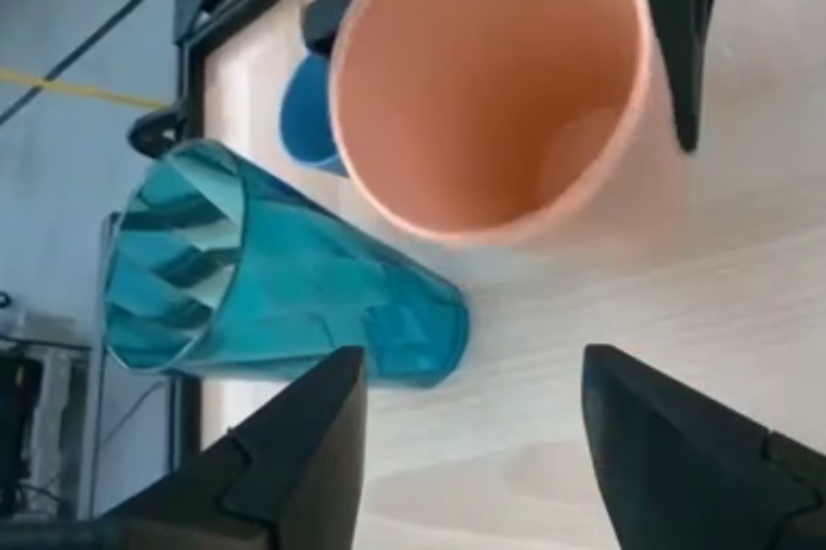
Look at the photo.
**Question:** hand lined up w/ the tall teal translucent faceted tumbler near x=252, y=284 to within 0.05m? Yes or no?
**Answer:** no

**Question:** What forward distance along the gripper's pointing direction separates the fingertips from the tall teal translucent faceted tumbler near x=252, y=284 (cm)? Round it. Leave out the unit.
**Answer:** 12

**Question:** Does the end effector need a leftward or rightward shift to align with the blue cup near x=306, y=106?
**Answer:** left

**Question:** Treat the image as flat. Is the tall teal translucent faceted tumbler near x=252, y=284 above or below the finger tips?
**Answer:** above

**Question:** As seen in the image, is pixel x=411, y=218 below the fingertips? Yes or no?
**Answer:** no

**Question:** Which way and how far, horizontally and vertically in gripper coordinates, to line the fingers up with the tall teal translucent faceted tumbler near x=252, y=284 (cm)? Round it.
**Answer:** left 7, then down 3

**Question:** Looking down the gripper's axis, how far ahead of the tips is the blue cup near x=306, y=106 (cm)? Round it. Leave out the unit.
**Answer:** 32

